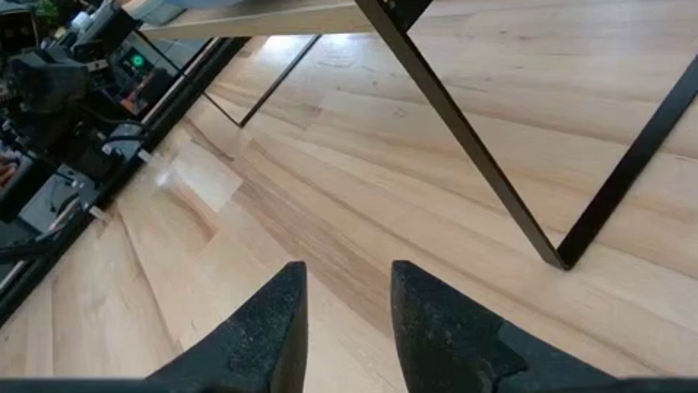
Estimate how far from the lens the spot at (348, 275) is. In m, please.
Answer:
0.292 m
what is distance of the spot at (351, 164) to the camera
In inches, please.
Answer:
14.3 in
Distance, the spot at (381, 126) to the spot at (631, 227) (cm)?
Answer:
19.8 cm
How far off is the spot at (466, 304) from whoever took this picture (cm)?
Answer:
8.4 cm
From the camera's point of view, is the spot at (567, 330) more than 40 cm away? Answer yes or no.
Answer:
No
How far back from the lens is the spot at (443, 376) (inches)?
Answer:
3.1 in
